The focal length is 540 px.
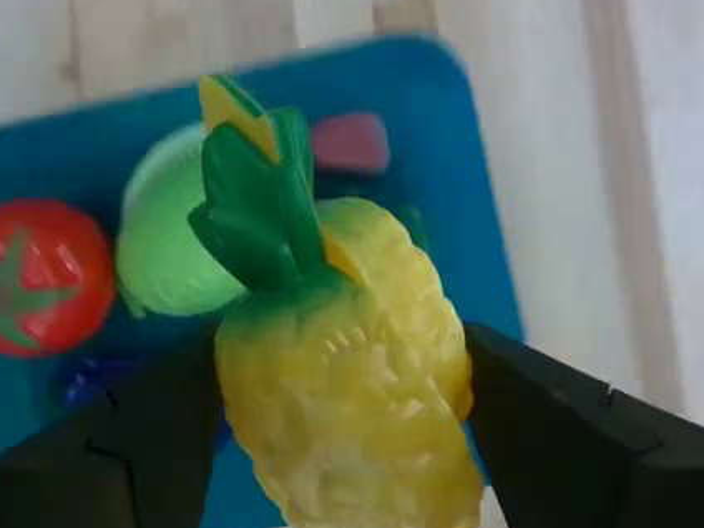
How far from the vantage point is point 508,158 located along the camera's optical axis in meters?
0.226

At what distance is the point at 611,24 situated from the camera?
0.225 m

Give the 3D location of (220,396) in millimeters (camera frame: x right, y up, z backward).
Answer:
(-24, -24, -96)

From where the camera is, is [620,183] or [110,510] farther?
[620,183]

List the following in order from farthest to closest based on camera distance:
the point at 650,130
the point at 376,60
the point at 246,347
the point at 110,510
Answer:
the point at 650,130
the point at 376,60
the point at 246,347
the point at 110,510

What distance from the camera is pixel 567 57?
0.735 ft

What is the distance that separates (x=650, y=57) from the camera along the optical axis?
8.93 inches

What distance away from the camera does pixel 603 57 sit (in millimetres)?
225

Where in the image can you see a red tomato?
(7,274)

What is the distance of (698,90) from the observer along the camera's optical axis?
23.0 centimetres

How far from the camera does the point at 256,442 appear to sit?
8.7 cm

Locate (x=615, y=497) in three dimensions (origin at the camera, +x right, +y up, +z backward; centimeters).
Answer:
(3.0, -2.7, -6.5)

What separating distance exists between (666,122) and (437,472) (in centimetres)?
20.5

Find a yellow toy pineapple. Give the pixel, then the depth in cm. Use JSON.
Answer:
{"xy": [346, 354], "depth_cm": 8.1}

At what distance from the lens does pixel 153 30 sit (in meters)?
0.210

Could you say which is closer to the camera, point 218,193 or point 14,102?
point 218,193

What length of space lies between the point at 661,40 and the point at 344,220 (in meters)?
0.202

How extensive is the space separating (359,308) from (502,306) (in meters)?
0.153

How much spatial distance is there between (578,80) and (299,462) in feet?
0.660
